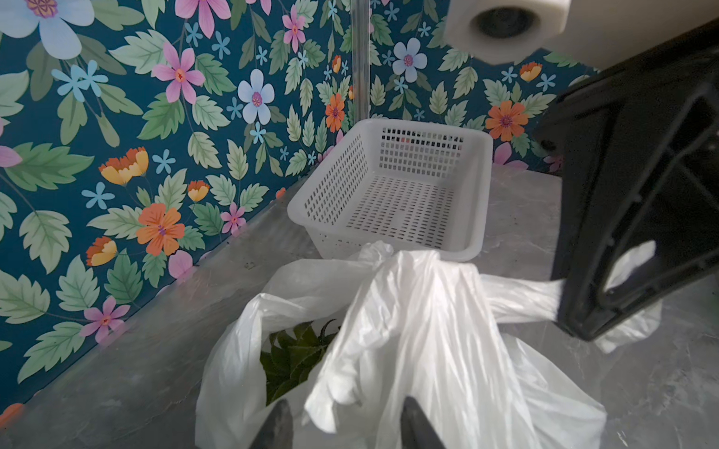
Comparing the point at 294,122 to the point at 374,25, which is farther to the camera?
the point at 374,25

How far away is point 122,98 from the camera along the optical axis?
1.250ft

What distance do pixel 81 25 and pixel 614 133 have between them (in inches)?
18.69

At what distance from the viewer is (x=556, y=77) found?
66.0 centimetres

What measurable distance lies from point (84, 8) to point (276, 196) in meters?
0.394

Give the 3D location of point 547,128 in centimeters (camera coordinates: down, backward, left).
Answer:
(-4.2, -14.9, -8.7)

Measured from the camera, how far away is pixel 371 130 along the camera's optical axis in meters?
0.671

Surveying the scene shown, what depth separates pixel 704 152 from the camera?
105 mm

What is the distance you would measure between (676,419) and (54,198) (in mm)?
722

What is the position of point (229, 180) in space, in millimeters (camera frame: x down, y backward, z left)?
(-73, -555, 235)

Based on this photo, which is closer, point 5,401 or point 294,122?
point 5,401

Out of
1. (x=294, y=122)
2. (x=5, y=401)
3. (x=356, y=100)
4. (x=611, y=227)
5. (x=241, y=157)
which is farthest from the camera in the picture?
(x=356, y=100)

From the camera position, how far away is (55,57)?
31.8 centimetres

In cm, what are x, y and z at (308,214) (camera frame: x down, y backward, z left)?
(-1.3, -48.3, 8.2)

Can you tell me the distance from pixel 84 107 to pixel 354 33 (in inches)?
23.55

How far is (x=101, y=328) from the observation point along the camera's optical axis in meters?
0.422

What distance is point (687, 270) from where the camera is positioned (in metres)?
0.112

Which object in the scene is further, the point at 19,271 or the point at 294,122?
the point at 294,122

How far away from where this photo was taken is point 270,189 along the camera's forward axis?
65.2cm

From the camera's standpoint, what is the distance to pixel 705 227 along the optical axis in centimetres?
11.4

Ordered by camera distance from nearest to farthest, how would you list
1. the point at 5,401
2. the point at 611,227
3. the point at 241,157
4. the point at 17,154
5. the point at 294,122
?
1. the point at 611,227
2. the point at 17,154
3. the point at 5,401
4. the point at 241,157
5. the point at 294,122

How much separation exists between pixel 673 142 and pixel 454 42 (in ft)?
0.257

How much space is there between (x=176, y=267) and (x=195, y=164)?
0.163 m
